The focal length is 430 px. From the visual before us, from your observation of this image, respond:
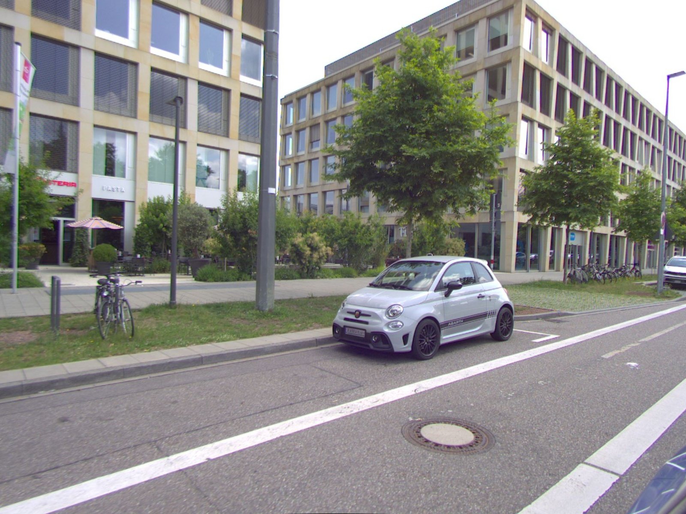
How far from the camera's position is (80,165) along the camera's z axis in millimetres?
21714

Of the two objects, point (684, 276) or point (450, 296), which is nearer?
point (450, 296)

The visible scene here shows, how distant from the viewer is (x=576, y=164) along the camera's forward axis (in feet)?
65.9

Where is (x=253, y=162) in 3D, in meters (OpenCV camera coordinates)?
(-6.12, -6.23, 28.87)

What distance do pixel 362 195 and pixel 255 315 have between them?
538 centimetres

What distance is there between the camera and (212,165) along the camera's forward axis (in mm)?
32413

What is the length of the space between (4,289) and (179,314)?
563 cm

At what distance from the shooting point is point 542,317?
10633 mm

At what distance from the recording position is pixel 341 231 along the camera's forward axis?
65.4 feet

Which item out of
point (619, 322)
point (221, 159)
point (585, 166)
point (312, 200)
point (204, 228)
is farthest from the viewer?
point (312, 200)

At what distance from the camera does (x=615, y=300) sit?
14.4 meters

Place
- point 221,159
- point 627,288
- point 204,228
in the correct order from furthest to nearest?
point 221,159 → point 627,288 → point 204,228

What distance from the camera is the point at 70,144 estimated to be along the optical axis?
21601mm

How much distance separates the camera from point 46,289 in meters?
11.3

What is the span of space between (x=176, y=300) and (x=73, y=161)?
16162 millimetres

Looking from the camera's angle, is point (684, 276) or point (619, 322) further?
point (684, 276)

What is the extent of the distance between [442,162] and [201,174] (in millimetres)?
19328

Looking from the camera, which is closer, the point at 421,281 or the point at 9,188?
the point at 421,281

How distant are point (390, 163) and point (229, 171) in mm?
17075

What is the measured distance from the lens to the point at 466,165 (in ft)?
39.9

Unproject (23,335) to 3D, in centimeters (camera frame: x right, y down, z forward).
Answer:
(-527, 124, 697)

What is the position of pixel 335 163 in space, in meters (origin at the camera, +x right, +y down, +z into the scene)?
(-0.23, -2.75, 12.91)

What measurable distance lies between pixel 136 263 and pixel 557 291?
1874cm
